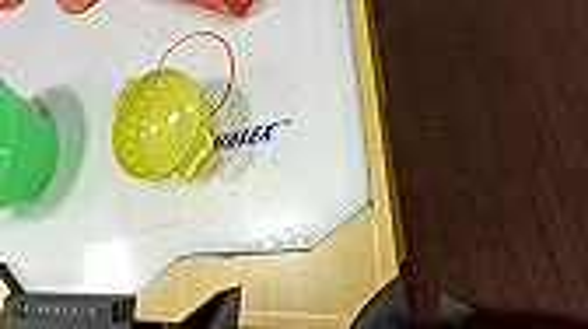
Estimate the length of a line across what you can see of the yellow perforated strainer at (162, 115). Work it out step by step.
True size ≈ 11.7 cm
Edge pixels: (162, 68), (162, 176)
Size in the image = 176 - 68 = 108 px
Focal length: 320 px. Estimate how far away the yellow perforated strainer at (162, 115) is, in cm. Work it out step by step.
Distance from the camera = focal length × true size / size in the image = 320 × 11.7 / 108 = 34.7 cm
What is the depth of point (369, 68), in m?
0.275
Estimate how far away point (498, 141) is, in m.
0.880
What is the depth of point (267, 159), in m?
0.319
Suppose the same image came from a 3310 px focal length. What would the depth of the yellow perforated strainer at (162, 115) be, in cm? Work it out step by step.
Distance from the camera = focal length × true size / size in the image = 3310 × 11.7 / 108 = 358.6 cm
